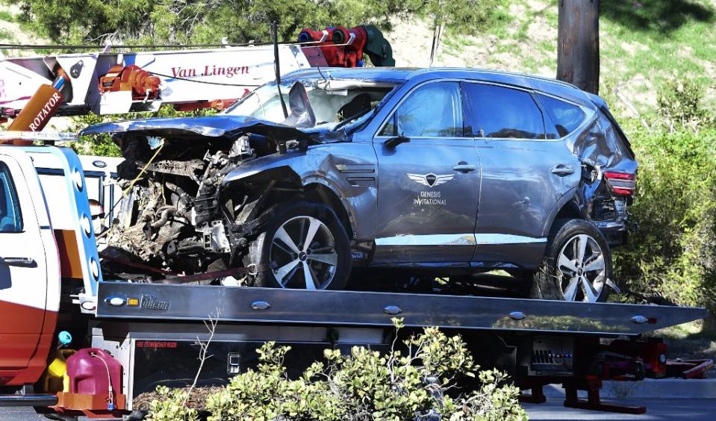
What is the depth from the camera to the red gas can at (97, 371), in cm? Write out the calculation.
Edges: (66, 371), (122, 371)
Actual size across the line of sight ~ 31.0 cm
Apparent size = 122 - 66 = 56 px
Focal length ~ 2110 px
Distance from the camera = focal length * actual size / apparent size = 2110 * 31.0 / 56 = 1168.0 cm
